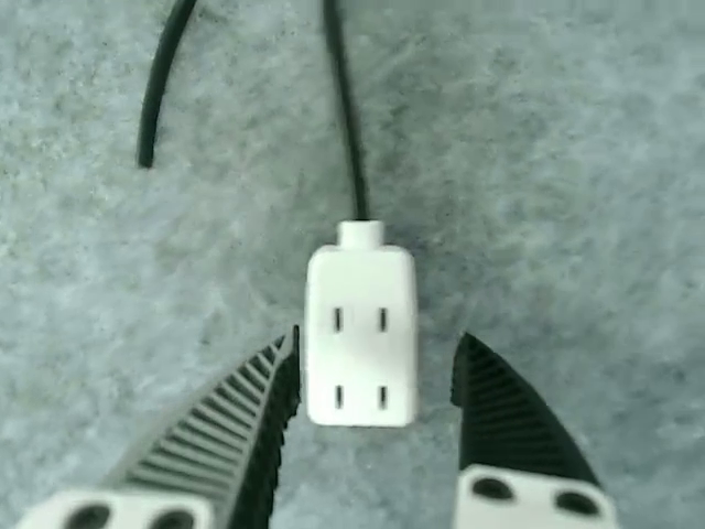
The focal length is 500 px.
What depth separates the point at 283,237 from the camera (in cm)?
14.0

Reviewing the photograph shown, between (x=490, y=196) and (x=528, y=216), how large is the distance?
1.1 cm

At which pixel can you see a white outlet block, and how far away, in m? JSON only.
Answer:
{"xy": [361, 336], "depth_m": 0.123}

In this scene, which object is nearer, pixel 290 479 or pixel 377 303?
pixel 377 303

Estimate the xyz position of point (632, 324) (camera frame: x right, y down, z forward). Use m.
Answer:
(0.078, 0.017, 0.135)

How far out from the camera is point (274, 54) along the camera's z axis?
0.136m

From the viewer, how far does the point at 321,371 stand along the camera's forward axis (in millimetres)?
125

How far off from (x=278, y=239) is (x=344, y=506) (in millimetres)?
79

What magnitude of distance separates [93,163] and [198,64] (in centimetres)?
4.1

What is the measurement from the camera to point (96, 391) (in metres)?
0.149

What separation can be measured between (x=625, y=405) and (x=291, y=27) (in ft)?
0.447

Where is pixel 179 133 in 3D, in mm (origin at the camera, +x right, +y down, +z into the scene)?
(-45, -35, 140)

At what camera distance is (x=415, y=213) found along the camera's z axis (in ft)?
0.449

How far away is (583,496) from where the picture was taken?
0.075 meters

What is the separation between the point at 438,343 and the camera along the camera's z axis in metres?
0.139

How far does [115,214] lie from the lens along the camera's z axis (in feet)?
0.470
